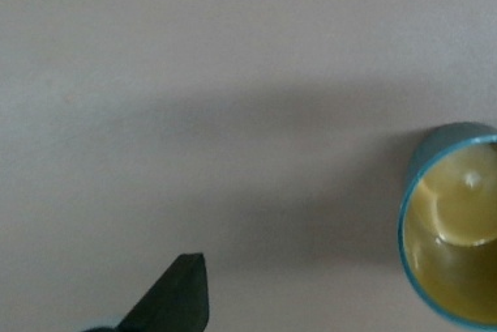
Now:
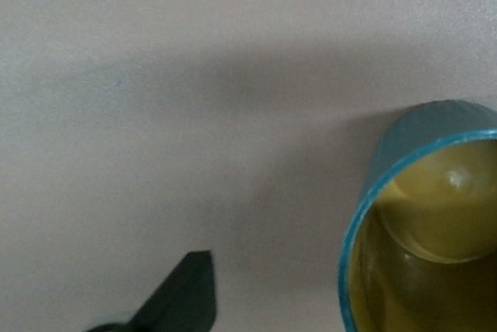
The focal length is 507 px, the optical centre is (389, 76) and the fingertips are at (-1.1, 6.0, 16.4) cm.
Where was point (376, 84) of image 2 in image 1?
[409, 110]
